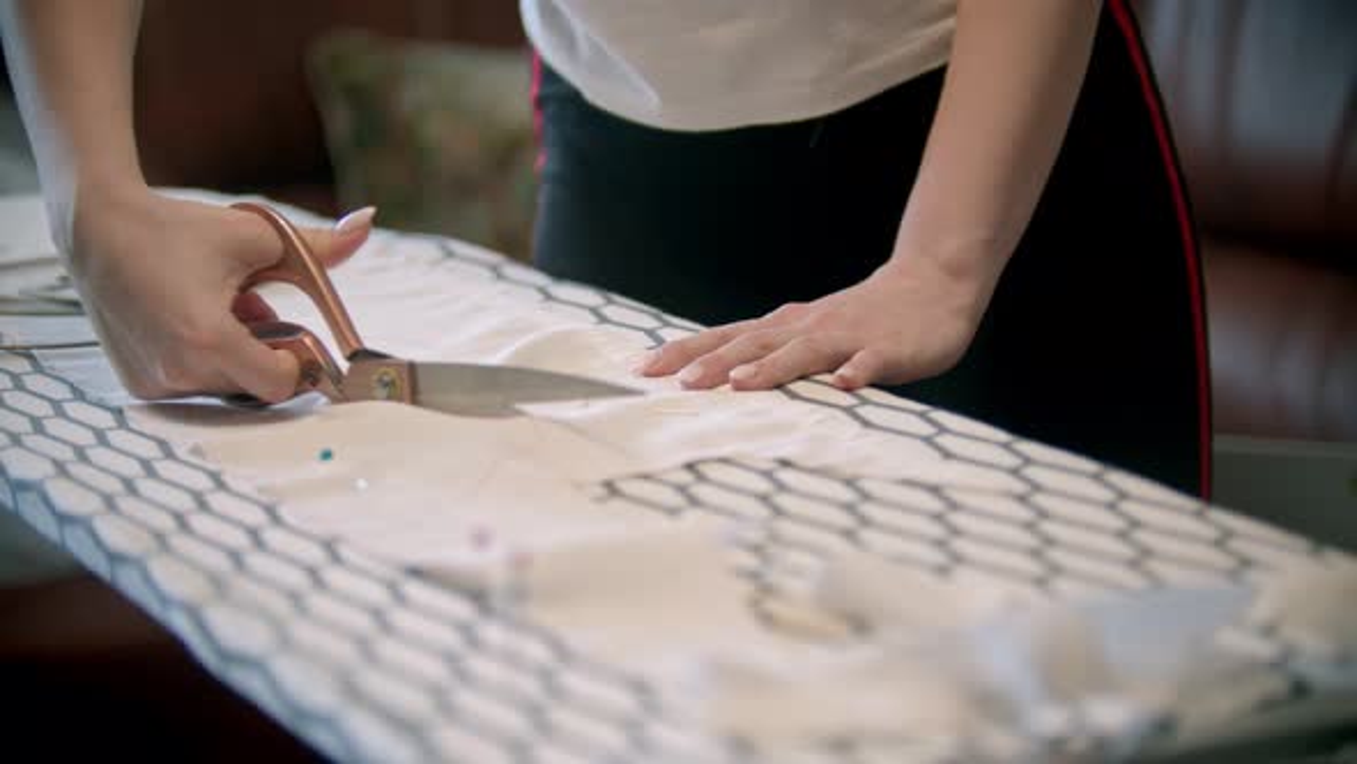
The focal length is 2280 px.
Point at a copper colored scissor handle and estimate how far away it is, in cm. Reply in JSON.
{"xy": [332, 314], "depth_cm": 112.5}
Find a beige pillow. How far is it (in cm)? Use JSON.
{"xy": [431, 134], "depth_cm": 278.6}
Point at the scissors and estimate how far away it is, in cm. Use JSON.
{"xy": [380, 364], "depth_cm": 109.3}
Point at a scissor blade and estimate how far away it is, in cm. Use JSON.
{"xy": [500, 387], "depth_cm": 107.9}
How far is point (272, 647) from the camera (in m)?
0.874
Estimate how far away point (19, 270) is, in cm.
136.2
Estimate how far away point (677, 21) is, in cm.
130.1
